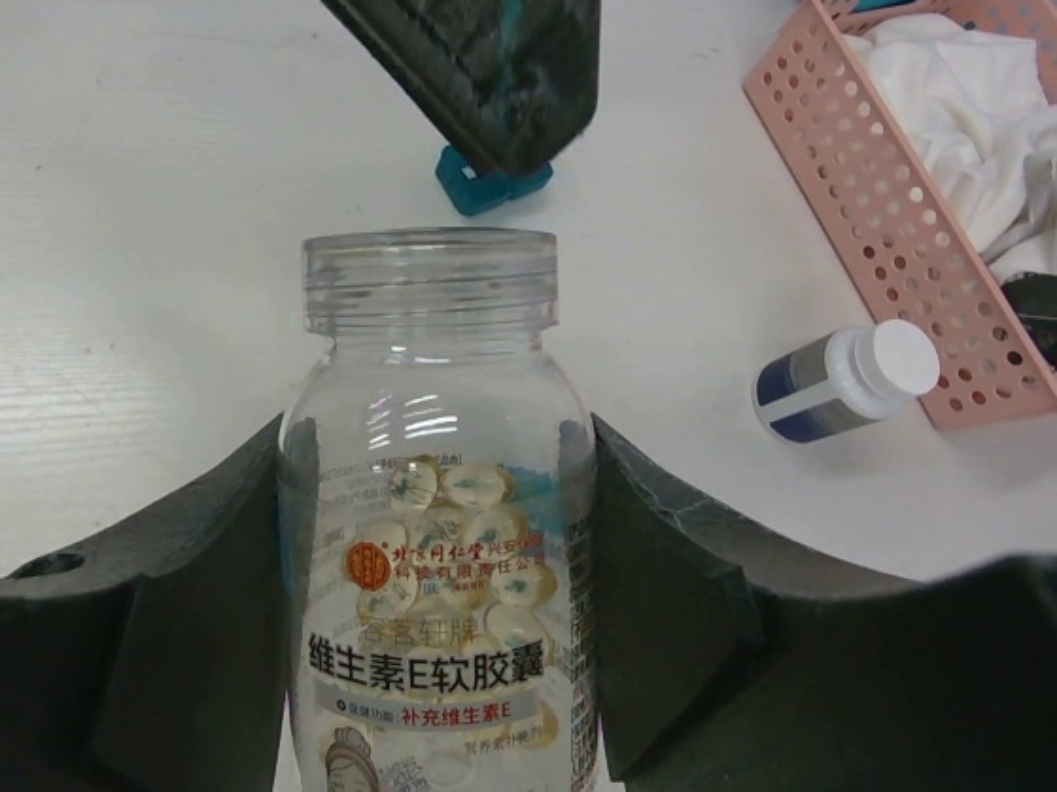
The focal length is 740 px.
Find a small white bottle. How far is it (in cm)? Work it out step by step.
Position in the image: (853, 377)
Edges: (755, 408), (935, 351)
Size in pixels = sqrt((935 - 755)^2 + (408 - 351)^2) = 189 px
True size ≈ 9.4 cm
Depth = focal length * true size / size in pixels = 740 * 9.4 / 189 = 36.8 cm
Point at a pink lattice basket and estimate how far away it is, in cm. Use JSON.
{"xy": [916, 271], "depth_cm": 43.2}
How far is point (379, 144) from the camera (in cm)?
41.6
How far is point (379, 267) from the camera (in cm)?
9.6
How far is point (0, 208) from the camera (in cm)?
34.8
